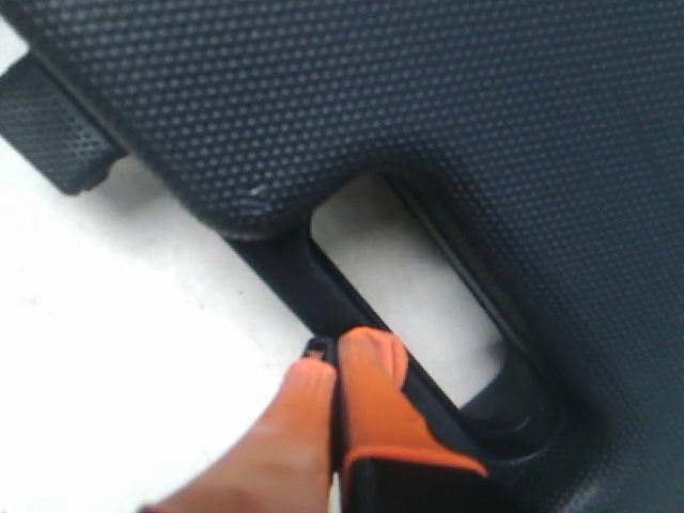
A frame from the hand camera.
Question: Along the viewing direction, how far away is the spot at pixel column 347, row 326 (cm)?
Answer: 11.3 centimetres.

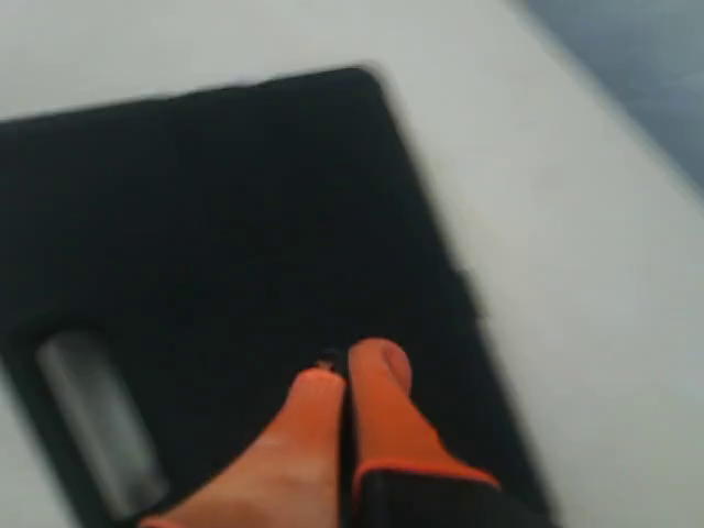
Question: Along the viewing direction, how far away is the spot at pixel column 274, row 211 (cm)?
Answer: 28.3 centimetres.

